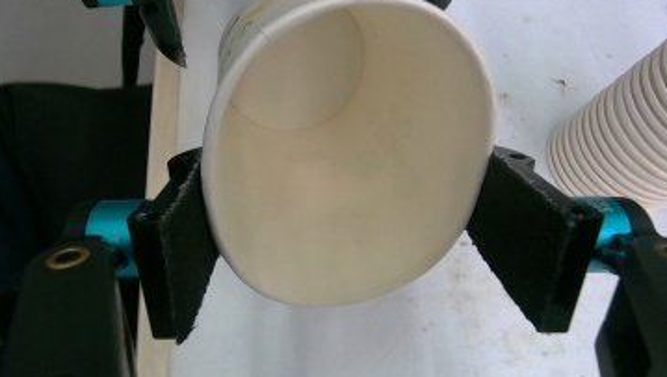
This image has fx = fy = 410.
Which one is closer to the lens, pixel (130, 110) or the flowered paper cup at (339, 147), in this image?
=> the flowered paper cup at (339, 147)
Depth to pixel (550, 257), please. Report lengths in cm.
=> 7.9 centimetres
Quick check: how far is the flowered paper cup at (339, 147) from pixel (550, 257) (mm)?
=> 79 millimetres
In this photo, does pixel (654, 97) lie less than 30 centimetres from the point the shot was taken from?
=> yep
